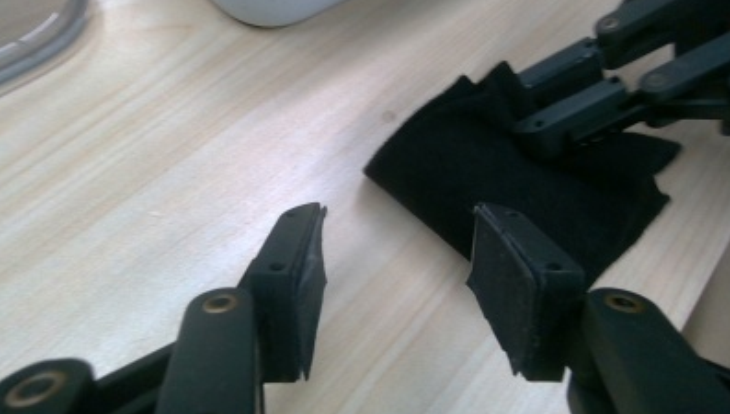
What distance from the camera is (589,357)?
0.200 ft

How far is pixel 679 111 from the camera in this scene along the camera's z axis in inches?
5.24

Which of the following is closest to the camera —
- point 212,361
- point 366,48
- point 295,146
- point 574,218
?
point 212,361

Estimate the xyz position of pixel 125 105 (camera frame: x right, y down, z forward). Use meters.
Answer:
(-0.093, -0.039, 0.152)

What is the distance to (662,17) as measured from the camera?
5.46 inches

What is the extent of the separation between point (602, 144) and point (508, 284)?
100 millimetres

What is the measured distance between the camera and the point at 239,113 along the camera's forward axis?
0.16 metres

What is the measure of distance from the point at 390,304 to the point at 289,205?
0.174ft

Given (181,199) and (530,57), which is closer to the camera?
(181,199)

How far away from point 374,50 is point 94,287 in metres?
0.15

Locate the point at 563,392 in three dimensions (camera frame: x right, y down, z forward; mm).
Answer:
(75, 71, 151)

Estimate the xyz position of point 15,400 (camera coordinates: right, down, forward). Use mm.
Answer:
(-48, 27, 54)

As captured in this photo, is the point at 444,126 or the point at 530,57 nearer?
the point at 444,126

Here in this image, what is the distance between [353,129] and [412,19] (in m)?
0.07

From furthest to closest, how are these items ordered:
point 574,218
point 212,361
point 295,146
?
1. point 295,146
2. point 574,218
3. point 212,361

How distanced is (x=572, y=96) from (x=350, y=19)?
4.10 inches

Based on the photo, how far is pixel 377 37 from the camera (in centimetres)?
18.6

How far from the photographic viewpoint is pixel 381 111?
17.3 cm

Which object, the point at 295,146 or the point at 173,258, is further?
the point at 295,146

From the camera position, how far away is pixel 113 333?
126 millimetres

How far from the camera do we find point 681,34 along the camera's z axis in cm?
14.3

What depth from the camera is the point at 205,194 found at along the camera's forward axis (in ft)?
0.48

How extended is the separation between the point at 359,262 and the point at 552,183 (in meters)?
0.07
